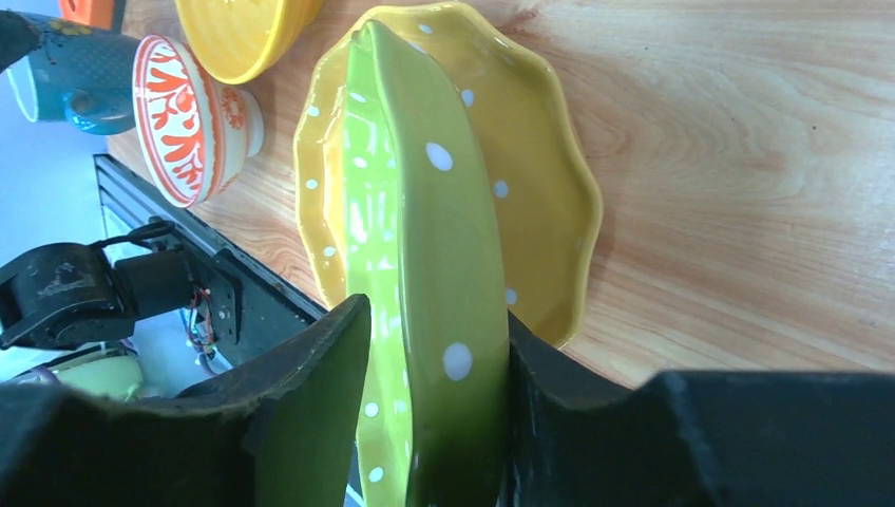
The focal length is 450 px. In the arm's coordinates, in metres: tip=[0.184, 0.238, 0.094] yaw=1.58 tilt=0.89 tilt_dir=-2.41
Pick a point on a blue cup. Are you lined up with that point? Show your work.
Blue cup: pixel (70, 78)
Going straight down, the gripper lands at: (532, 259)
Gap right in the picture ~ -0.369 m
Gap up in the picture ~ 0.100 m
Picture right, in the arm's axes = (cos(yaw), sin(yaw)) = (cos(1.58), sin(1.58)) = (-0.009, 1.000)
Picture up, in the arm's axes = (-sin(yaw), cos(yaw)) = (-1.000, -0.009)
Move = gap right * picture right + gap up * picture up = -0.369 * (-0.009, 1.000) + 0.100 * (-1.000, -0.009) = (-0.097, -0.370) m
New position = tip + move = (0.184, 0.238) + (-0.097, -0.370) = (0.087, -0.132) m
Length of the move = sqrt((-0.097)**2 + (-0.370)**2) = 0.383 m
Lined up (within 0.02 m)? 0.383 >= 0.02, so no
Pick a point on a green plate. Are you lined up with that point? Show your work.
Green plate: pixel (423, 263)
Going straight down, the gripper lands at: (532, 259)
Gap right in the picture ~ 0.030 m, after correcting for the viewing angle (in raw pixels, the point is left of the landing spot)
Gap up in the picture ~ 0.027 m
Picture right, in the arm's axes = (cos(yaw), sin(yaw)) = (cos(1.58), sin(1.58)) = (-0.009, 1.000)
Picture up, in the arm's axes = (-sin(yaw), cos(yaw)) = (-1.000, -0.009)
Move = gap right * picture right + gap up * picture up = 0.030 * (-0.009, 1.000) + 0.027 * (-1.000, -0.009) = (-0.027, 0.030) m
New position = tip + move = (0.184, 0.238) + (-0.027, 0.030) = (0.157, 0.268) m
Length of the move = sqrt((-0.027)**2 + 0.030**2) = 0.040 m
Lined up (within 0.02 m)? 0.040 >= 0.02, so no
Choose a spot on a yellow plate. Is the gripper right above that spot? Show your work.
Yellow plate: pixel (548, 200)
Going straight down, the gripper lands at: (532, 259)
Gap right in the picture ~ 0.006 m
Gap up in the picture ~ 0.027 m
Picture right, in the arm's axes = (cos(yaw), sin(yaw)) = (cos(1.58), sin(1.58)) = (-0.009, 1.000)
Picture up, in the arm's axes = (-sin(yaw), cos(yaw)) = (-1.000, -0.009)
Move = gap right * picture right + gap up * picture up = 0.006 * (-0.009, 1.000) + 0.027 * (-1.000, -0.009) = (-0.027, 0.006) m
New position = tip + move = (0.184, 0.238) + (-0.027, 0.006) = (0.157, 0.244) m
Length of the move = sqrt((-0.027)**2 + 0.006**2) = 0.028 m
Lined up (within 0.02 m)? 0.028 >= 0.02, so no
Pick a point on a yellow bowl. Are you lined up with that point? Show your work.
Yellow bowl: pixel (241, 32)
Going straight down, the gripper lands at: (532, 259)
Gap right in the picture ~ -0.189 m
Gap up in the picture ~ 0.116 m
Picture right, in the arm's axes = (cos(yaw), sin(yaw)) = (cos(1.58), sin(1.58)) = (-0.009, 1.000)
Picture up, in the arm's axes = (-sin(yaw), cos(yaw)) = (-1.000, -0.009)
Move = gap right * picture right + gap up * picture up = -0.189 * (-0.009, 1.000) + 0.116 * (-1.000, -0.009) = (-0.114, -0.190) m
New position = tip + move = (0.184, 0.238) + (-0.114, -0.190) = (0.070, 0.048) m
Length of the move = sqrt((-0.114)**2 + (-0.190)**2) = 0.222 m
Lined up (within 0.02 m)? 0.222 >= 0.02, so no
